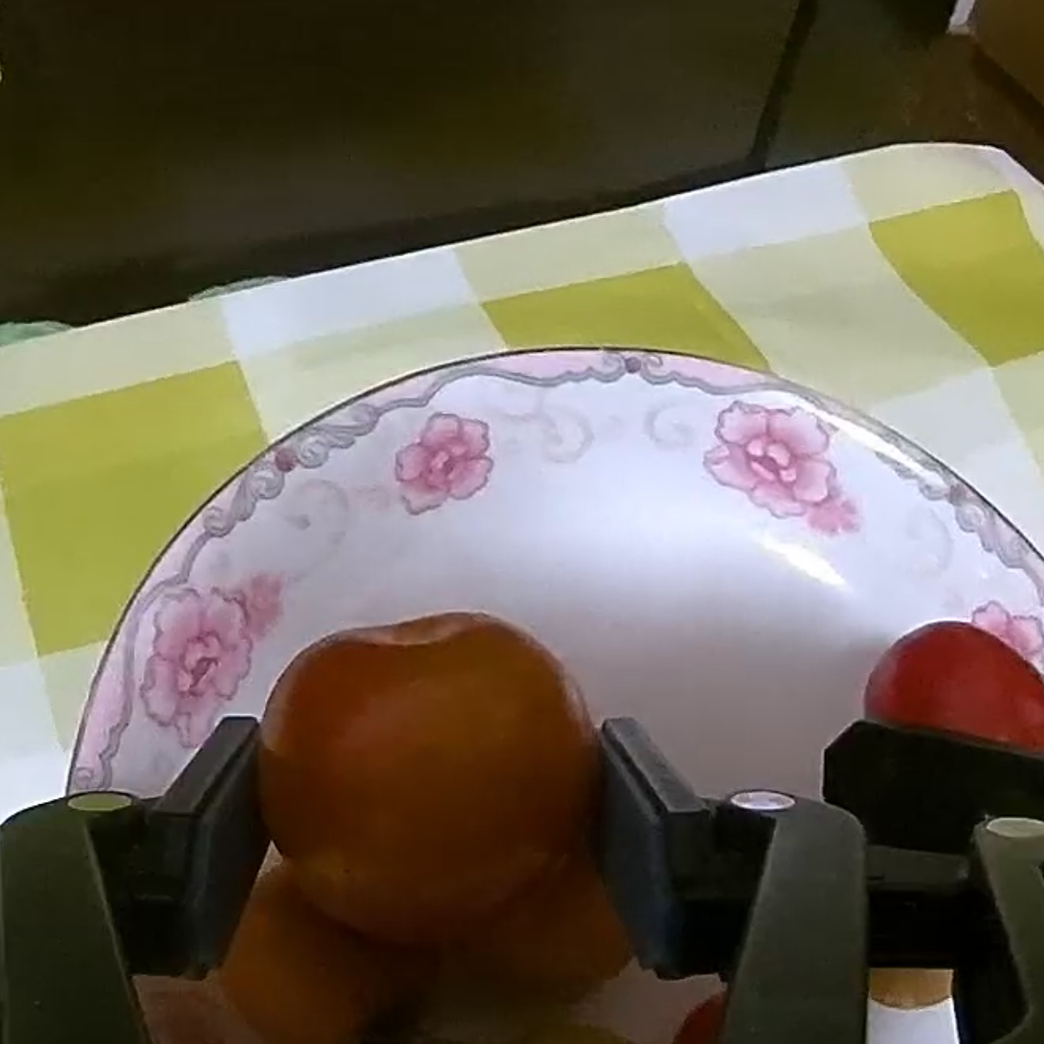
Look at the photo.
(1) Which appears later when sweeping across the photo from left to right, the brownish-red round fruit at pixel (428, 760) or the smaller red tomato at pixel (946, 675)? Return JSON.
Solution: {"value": "the smaller red tomato"}
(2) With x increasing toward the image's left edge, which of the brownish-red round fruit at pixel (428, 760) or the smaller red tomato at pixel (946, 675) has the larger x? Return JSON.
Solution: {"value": "the brownish-red round fruit"}
